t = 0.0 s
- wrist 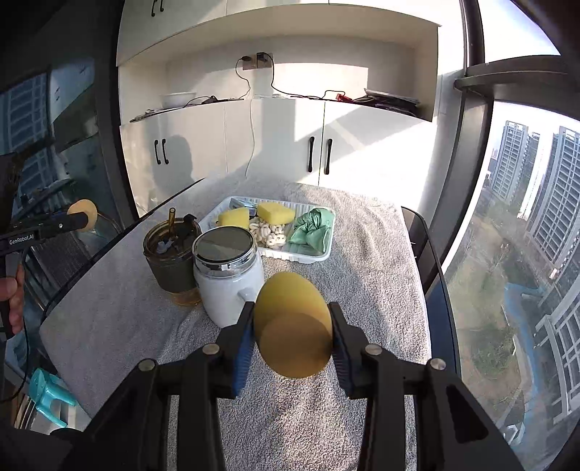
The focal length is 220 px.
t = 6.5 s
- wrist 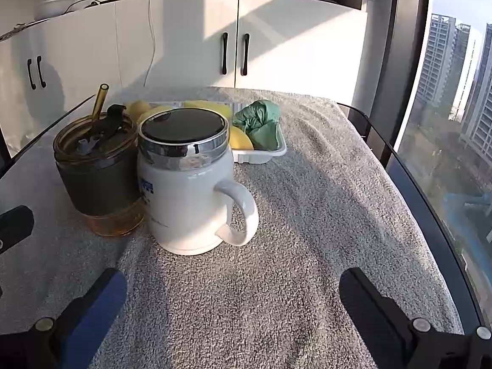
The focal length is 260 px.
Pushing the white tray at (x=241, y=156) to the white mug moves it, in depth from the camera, closer
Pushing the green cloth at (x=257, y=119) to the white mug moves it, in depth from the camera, closer
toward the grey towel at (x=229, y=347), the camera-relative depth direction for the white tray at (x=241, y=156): closer
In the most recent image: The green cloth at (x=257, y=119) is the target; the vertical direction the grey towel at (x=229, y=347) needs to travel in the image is up.
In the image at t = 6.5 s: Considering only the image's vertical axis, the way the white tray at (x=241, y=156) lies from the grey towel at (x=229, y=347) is up.
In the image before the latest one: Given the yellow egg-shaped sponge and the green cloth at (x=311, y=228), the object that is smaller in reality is the yellow egg-shaped sponge.
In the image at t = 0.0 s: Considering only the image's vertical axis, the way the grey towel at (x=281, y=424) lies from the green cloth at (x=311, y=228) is down.
